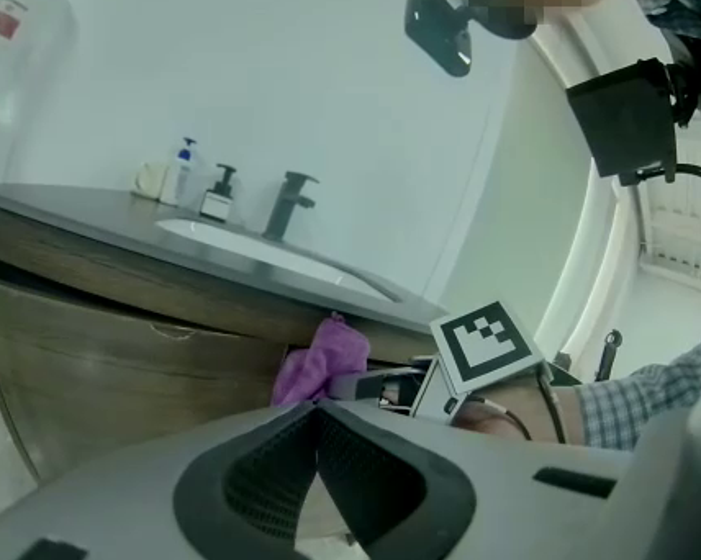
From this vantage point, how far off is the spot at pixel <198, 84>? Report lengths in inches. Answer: 18.4 in
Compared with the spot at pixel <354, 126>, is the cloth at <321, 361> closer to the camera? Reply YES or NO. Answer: YES
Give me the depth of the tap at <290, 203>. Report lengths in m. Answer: 0.591 m
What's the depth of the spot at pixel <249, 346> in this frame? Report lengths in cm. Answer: 24.7 cm
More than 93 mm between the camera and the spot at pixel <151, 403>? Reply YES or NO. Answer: YES
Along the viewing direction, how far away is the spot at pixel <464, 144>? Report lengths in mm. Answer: 863 mm
